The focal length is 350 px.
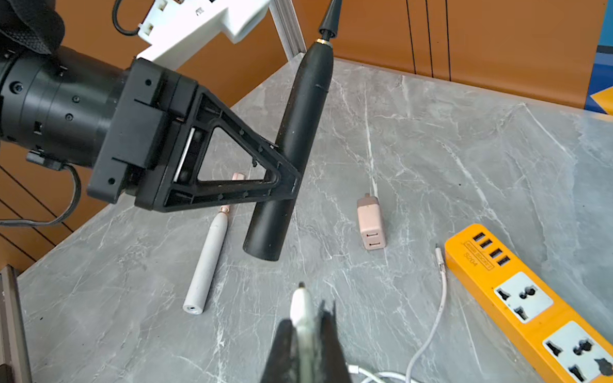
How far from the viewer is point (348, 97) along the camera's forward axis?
2.142ft

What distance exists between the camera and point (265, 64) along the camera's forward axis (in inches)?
32.89

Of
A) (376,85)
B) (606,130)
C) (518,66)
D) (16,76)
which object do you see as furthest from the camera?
(376,85)

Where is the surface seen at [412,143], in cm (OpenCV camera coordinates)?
(16.2, -7.1, 52.8)

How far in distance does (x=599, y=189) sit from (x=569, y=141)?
0.08 m

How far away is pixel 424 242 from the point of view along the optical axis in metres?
0.42

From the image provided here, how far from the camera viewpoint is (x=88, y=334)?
492mm

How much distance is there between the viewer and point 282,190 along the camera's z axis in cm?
21.5

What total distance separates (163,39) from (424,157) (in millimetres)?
404

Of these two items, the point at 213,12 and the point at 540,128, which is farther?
the point at 540,128

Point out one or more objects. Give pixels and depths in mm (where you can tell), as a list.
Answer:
- white cable [380,378]
- pale handle [204,266]: 476 mm

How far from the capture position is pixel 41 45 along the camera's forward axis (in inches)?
6.41

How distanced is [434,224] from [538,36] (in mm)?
297

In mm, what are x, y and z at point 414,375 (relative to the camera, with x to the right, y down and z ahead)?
(100, 155, 346)

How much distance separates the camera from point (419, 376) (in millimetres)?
345

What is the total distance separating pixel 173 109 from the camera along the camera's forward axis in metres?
0.17

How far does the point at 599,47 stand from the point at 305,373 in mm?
556

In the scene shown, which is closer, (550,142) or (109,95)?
(109,95)
